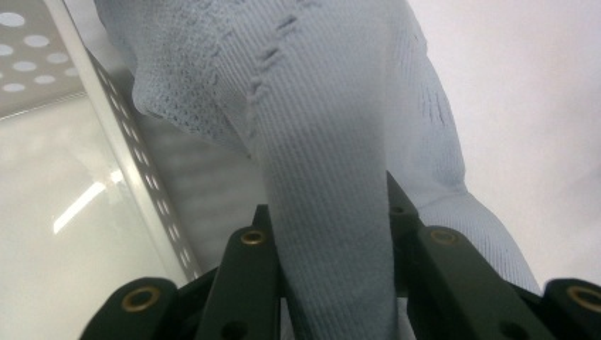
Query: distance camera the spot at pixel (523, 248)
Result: 26.3 centimetres
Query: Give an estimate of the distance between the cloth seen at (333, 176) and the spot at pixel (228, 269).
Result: 3.0 centimetres
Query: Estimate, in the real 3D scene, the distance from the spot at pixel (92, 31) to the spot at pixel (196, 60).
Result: 16.5 centimetres
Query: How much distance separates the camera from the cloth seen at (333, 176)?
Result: 6.7 centimetres
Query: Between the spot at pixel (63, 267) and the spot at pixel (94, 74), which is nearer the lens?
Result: the spot at pixel (94, 74)
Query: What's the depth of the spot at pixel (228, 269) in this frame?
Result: 6.4 centimetres
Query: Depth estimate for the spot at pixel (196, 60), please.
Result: 8.2 centimetres
